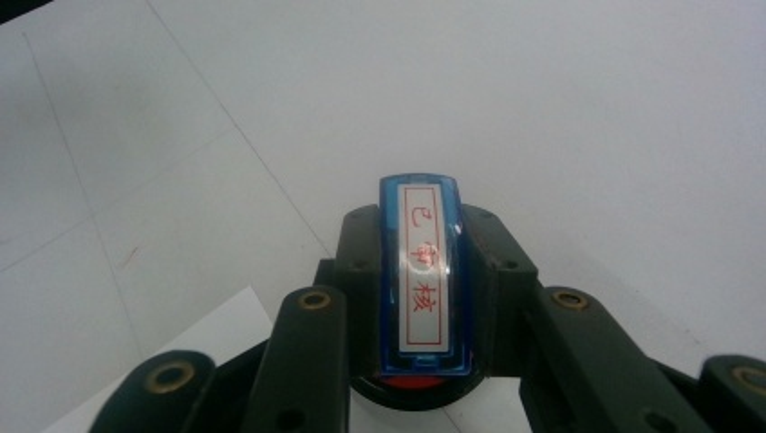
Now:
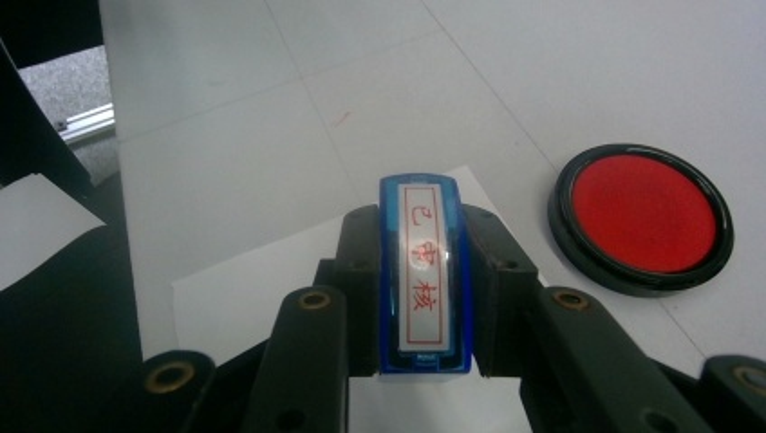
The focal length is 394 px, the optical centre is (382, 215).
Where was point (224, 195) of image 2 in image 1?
out of view
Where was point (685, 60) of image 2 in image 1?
[475, 109]
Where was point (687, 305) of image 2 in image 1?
[472, 411]
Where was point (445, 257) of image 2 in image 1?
moved
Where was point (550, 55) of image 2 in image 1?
[340, 132]
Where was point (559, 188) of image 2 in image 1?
hidden
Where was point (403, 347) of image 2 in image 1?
moved
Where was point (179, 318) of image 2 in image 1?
out of view
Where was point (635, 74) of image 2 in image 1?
[425, 136]
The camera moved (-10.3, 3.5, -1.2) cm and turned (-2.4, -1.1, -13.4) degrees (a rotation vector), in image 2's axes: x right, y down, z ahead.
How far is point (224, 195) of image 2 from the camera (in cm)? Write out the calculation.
In image 1: out of view, so can't triangulate
Depth by eye ≈ 19.3 cm
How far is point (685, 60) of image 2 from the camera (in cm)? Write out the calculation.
In image 1: (475, 109)
Lens distortion: small
Without the rotation = (475, 109) rotated by (2.4, 1.1, 13.4) degrees = (508, 117)
Disparity in x = 508 − 685 = -177 px
Pixels from centre = 508 − 382 = 126 px
Depth = (focal length × move right − pixels from centre × move ahead) / disparity = (394 × (-10.3) − 126 × (-1.2)) / (-177) = (-4058.2 − (-151.2)) / (-177) = -3907 / (-177) = 22.1 cm
